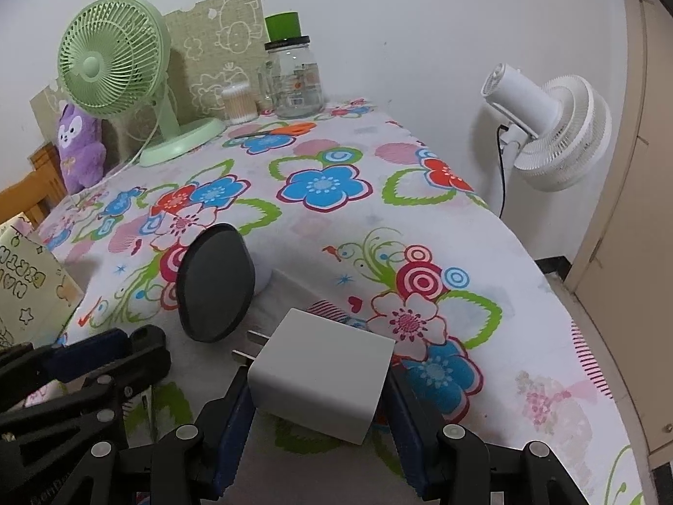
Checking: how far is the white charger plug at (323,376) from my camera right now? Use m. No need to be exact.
Estimated at 0.10 metres.
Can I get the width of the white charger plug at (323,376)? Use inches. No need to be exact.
I'd estimate 2 inches.
